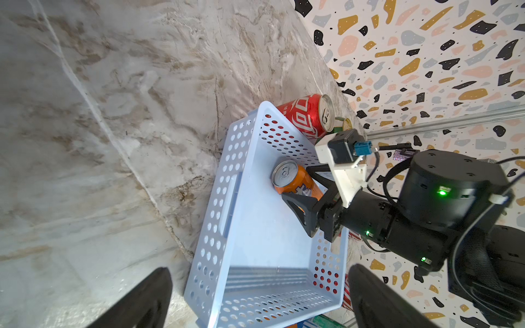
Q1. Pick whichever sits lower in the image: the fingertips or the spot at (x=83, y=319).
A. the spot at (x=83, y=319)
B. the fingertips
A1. A. the spot at (x=83, y=319)

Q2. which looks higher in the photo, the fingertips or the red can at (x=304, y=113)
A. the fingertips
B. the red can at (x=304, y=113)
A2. B. the red can at (x=304, y=113)

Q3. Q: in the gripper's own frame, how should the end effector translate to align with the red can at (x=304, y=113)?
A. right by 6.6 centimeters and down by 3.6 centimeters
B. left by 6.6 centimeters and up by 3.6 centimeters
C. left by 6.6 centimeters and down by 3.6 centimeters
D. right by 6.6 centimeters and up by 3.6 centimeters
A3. D. right by 6.6 centimeters and up by 3.6 centimeters

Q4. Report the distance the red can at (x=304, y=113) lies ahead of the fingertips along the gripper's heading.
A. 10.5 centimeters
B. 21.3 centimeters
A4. B. 21.3 centimeters

